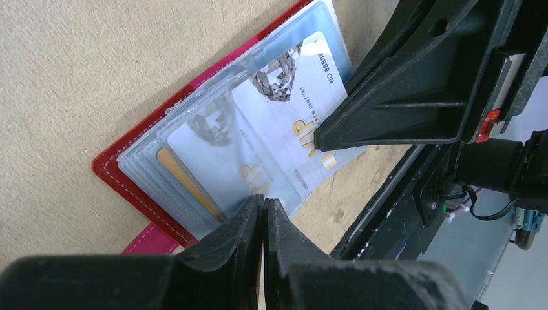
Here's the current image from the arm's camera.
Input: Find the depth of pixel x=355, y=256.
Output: approximately 27.2 cm
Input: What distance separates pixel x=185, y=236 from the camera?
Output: approximately 14.8 cm
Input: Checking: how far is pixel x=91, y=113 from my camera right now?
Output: approximately 11.6 cm
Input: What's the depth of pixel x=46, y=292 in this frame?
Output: approximately 3.0 cm
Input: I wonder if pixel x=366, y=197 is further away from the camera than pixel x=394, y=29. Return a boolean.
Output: true
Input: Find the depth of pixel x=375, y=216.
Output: approximately 29.2 cm
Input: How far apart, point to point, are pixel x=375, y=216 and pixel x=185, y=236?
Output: approximately 21.1 cm
